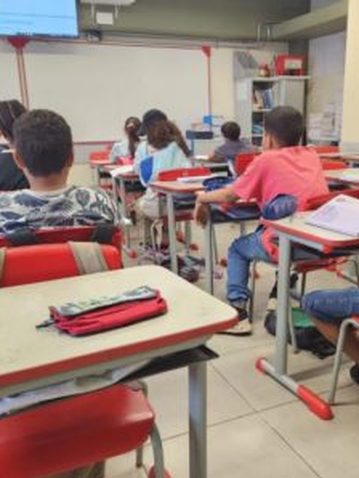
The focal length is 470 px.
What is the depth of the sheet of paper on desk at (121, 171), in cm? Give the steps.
Edge pixels: (109, 173), (133, 168)
Physical size ≈ 21.3 cm
Size in pixels = √((133 - 109)² + (173 - 168)²) = 25 px
Depth = focal length × physical size / size in pixels = 470 × 21.3 / 25 = 400.4 cm
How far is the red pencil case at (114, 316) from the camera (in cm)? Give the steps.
Edge pixels: (46, 325), (167, 306)
Physical size ≈ 23.5 cm
Size in pixels = √((167 - 46)² + (325 - 306)²) = 122 px
Depth = focal length × physical size / size in pixels = 470 × 23.5 / 122 = 90.5 cm
